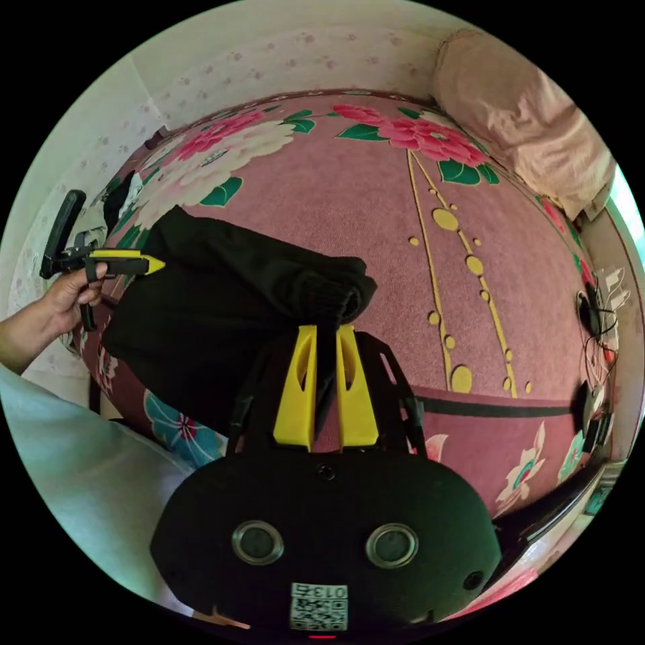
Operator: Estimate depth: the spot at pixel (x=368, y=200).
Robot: ~0.276 m
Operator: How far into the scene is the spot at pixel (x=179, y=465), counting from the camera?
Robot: ~0.191 m
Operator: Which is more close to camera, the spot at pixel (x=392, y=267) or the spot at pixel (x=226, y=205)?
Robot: the spot at pixel (x=392, y=267)
